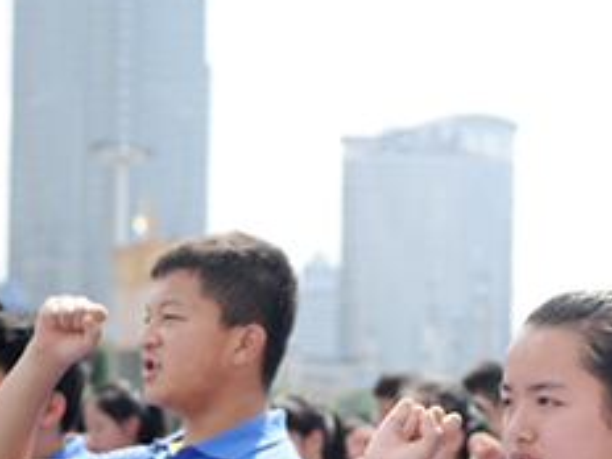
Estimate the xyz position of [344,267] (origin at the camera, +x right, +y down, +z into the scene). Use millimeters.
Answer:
(1736, 1735, 55751)

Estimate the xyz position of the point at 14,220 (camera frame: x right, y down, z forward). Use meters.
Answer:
(-14.23, -0.31, 64.00)

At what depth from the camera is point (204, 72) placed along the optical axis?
65.6 m

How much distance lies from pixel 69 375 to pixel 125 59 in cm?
5947

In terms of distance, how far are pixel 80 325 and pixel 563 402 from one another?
3.93ft

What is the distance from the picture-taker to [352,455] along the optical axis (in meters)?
7.63

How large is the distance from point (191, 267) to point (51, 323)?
32 cm

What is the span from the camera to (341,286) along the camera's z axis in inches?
2221

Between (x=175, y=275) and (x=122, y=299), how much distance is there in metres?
31.8

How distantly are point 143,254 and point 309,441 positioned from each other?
93.1 ft

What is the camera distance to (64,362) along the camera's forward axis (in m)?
2.71

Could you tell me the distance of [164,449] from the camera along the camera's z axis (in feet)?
8.88

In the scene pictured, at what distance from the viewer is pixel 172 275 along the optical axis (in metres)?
2.67

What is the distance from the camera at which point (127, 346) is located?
32.8 metres

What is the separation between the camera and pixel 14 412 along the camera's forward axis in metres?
2.79

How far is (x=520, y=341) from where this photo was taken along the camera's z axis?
6.53 ft

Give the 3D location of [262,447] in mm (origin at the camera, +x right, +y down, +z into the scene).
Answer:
(-90, 446, 2520)
